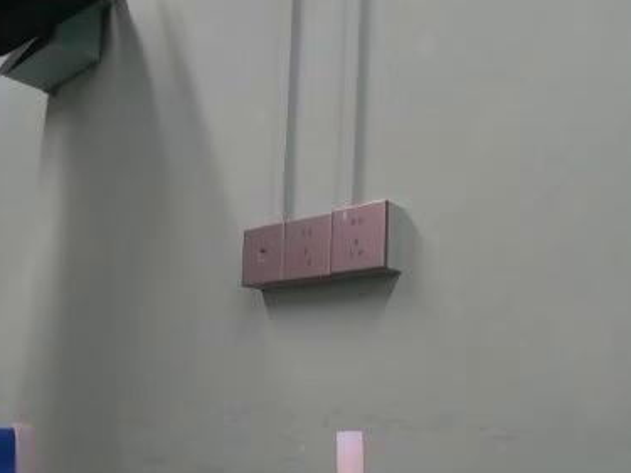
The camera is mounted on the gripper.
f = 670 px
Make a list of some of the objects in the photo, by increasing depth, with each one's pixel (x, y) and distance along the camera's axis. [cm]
1. electrical outlet box: [365, 238], 84.4 cm
2. electrical outlet box: [307, 241], 91.5 cm
3. electrical outlet box: [263, 246], 97.4 cm

